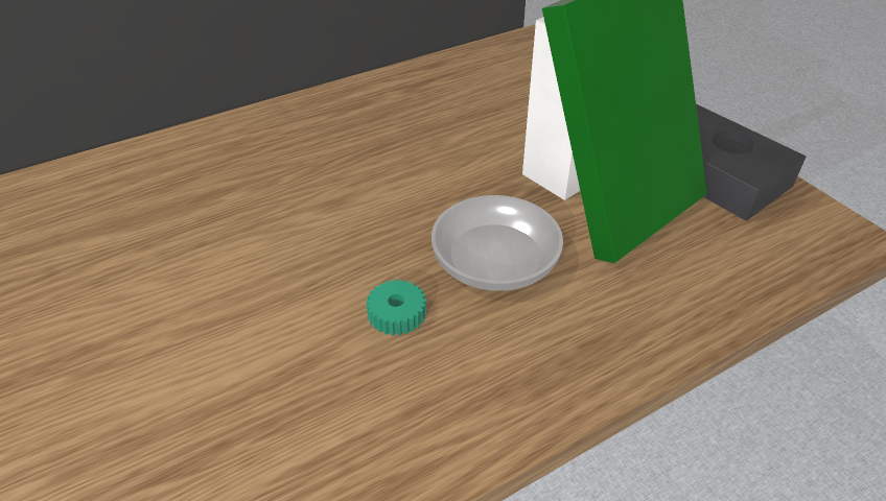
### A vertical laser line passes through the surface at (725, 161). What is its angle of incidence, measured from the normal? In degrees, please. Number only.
0

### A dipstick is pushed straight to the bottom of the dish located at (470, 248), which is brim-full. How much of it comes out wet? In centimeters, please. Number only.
2.4

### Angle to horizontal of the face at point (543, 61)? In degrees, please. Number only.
90

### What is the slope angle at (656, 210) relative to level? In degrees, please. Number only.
66

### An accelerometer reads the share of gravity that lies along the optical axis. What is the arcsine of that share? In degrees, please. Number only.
43

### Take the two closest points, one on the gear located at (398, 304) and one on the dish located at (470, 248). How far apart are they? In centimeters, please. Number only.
3.2

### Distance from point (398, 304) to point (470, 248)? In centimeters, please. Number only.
10.5

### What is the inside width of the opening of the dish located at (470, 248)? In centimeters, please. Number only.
12.3

